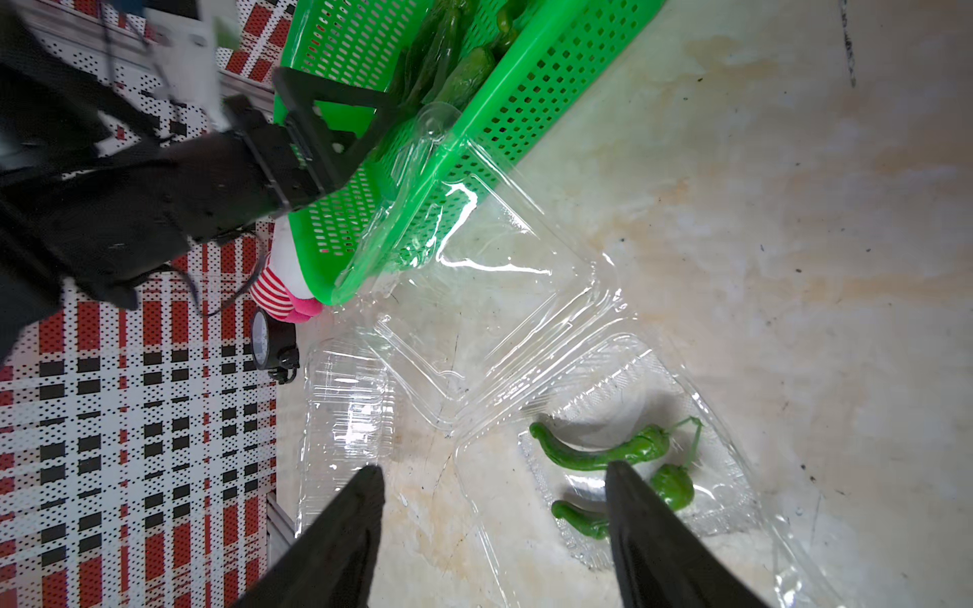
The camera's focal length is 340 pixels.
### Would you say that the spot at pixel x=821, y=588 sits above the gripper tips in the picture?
no

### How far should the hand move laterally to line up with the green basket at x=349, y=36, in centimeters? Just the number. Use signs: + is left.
+14.3

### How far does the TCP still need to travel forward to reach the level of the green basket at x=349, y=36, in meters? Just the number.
0.355

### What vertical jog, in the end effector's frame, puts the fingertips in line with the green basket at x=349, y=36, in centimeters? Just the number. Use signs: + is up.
+15.6

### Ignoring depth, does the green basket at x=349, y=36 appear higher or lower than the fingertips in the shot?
higher

